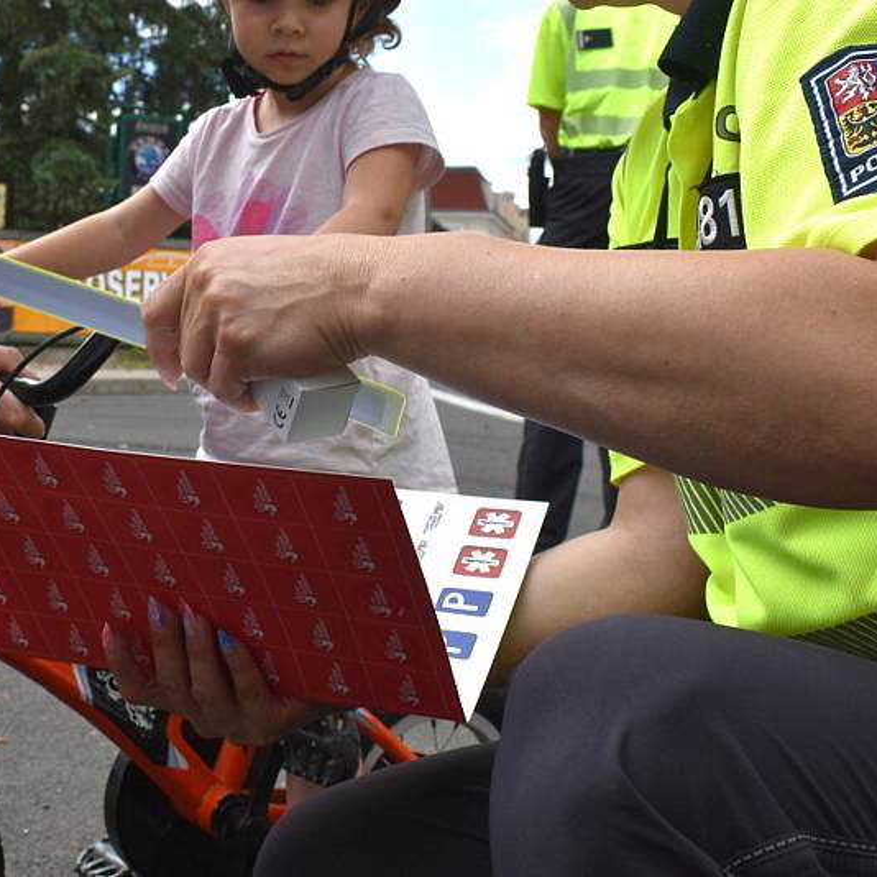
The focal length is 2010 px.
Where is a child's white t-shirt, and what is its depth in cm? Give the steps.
Position in the image: (303, 204)
Endpoints: (257, 99), (348, 470)
Apparent span = sqrt((348 - 257)**2 + (470 - 99)**2) = 382 px
Actual span ~ 34.0 cm
Depth = focal length * actual span / apparent span = 2010 * 34.0 / 382 = 178.9 cm
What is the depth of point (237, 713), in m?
1.195
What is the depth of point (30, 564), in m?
1.148
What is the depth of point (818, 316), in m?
0.901
